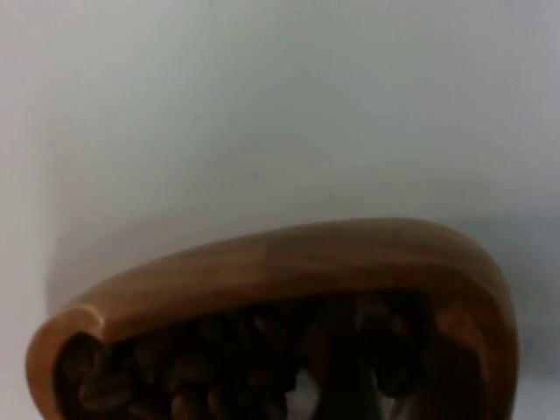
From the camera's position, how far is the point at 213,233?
0.387 ft

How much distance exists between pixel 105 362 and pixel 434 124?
3.33 inches

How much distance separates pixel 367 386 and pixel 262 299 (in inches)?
0.92

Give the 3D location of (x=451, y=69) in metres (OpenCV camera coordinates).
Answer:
(0.035, -0.031, 0.108)

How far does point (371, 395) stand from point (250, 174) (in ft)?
0.17

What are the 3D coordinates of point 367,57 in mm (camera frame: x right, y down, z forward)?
(18, -34, 108)

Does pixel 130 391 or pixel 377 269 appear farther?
pixel 130 391

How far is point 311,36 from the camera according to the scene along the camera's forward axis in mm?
107

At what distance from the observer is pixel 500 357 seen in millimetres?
96

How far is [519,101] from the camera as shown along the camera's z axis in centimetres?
11.0

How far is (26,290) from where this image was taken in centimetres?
12.2

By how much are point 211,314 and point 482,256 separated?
0.06 m

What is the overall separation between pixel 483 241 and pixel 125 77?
84 millimetres

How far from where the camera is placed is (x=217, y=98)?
0.362 feet

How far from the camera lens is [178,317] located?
3.95 inches

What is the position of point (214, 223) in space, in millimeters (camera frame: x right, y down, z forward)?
(-14, 0, 117)

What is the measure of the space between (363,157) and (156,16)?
0.05 m

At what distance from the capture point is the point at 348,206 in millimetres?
116

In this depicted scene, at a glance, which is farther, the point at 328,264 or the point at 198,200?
the point at 198,200

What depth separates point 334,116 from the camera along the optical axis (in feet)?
0.36

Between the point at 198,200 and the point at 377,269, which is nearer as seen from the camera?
the point at 377,269
